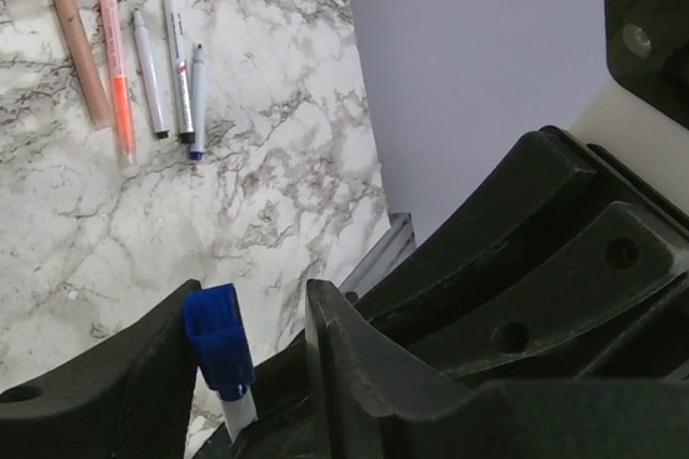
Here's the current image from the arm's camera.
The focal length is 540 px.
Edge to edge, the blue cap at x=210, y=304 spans 0.4 inches.
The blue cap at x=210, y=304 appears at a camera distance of 4.7 inches.
